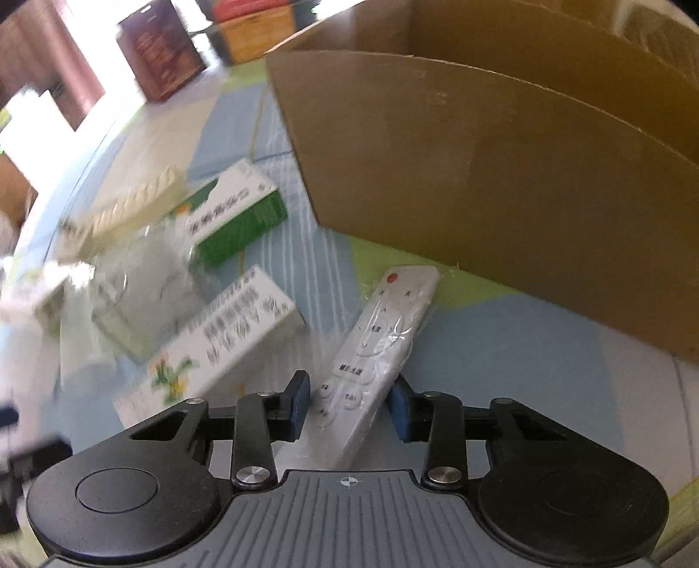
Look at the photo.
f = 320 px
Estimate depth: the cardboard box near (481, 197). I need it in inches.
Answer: Somewhere near 5.6 in.
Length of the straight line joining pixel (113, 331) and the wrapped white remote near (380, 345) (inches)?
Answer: I'd say 6.1 in.
